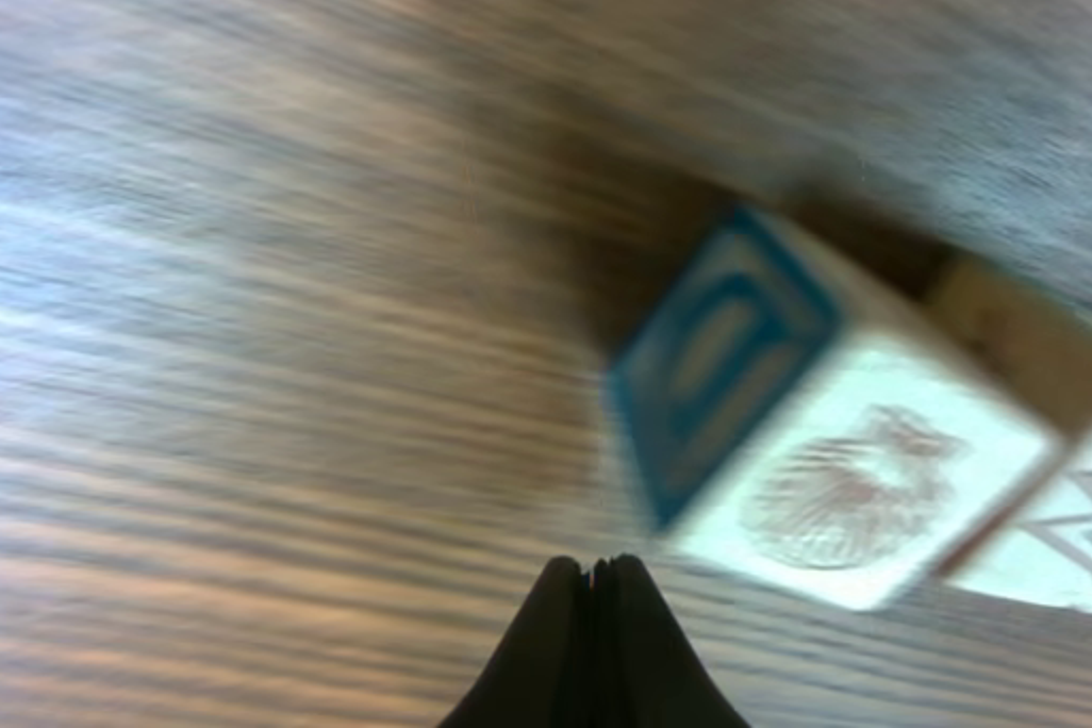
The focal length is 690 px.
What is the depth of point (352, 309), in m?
0.08
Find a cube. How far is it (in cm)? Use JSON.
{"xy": [833, 443], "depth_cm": 6.3}
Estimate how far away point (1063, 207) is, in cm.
8.8
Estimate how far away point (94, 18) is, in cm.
6.1
